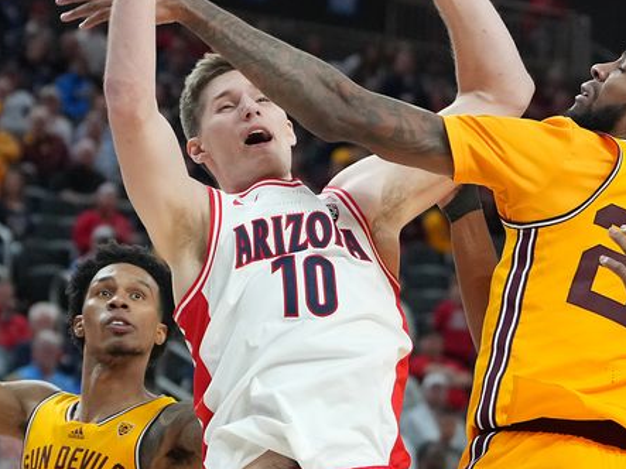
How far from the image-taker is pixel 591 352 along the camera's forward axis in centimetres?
443

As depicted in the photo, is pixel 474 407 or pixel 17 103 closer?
pixel 474 407

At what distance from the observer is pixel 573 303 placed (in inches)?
175

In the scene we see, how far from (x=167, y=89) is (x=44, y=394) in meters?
11.2

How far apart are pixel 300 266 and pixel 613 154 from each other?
86 centimetres

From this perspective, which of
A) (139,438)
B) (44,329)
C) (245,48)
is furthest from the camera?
(44,329)

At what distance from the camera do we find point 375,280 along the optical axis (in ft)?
14.6

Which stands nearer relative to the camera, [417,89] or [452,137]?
[452,137]

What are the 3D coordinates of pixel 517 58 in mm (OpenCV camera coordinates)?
(558, -479, 4839)

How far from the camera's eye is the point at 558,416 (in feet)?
14.5

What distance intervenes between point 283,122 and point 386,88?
571 inches

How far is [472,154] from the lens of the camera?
434cm

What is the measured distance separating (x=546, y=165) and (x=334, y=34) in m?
17.5

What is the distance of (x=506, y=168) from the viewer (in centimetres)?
437

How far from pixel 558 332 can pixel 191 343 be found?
0.92 metres

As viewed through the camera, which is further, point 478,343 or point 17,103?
point 17,103

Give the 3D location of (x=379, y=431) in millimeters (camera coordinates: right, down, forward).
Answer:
(159, 473, 4292)

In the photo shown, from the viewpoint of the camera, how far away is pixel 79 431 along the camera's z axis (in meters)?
5.76

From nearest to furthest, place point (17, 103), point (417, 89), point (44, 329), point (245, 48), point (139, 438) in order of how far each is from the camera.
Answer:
1. point (245, 48)
2. point (139, 438)
3. point (44, 329)
4. point (17, 103)
5. point (417, 89)

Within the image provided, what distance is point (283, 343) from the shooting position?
4.24 m

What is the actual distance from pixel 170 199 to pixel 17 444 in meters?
6.29

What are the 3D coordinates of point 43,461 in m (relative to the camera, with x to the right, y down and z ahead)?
(-0.86, 0.73, 5.74)

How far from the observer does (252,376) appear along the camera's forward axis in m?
4.24
